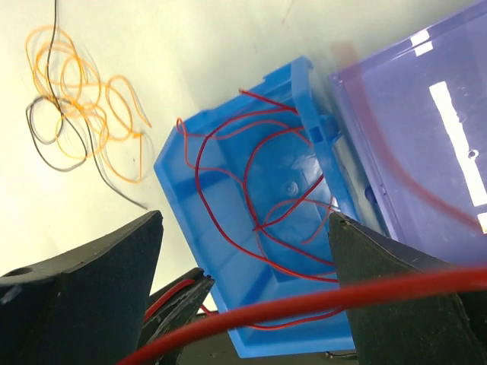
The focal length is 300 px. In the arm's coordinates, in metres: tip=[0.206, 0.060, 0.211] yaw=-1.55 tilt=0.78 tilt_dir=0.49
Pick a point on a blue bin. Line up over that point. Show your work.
Blue bin: at (286, 167)
Spot straight below the gripper: (320, 165)
Error right in the image ≈ -0.038 m
Error up in the image ≈ -0.004 m
Image right, in the arm's axes = (cos(yaw), sin(yaw)) = (cos(-1.55), sin(-1.55)) = (0.021, -1.000)
Image up, in the arm's axes = (-sin(yaw), cos(yaw)) = (1.000, 0.021)
Move = error right * image right + error up * image up = -0.038 * (0.021, -1.000) + (-0.004) * (1.000, 0.021) = (-0.005, 0.038) m
New position = tip + move = (0.206, 0.060) + (-0.005, 0.038) = (0.201, 0.098) m
Distance to move = sqrt((-0.005)^2 + 0.038^2) = 0.038 m
Lined up already (within 0.02 m)? 0.038 >= 0.02, so no
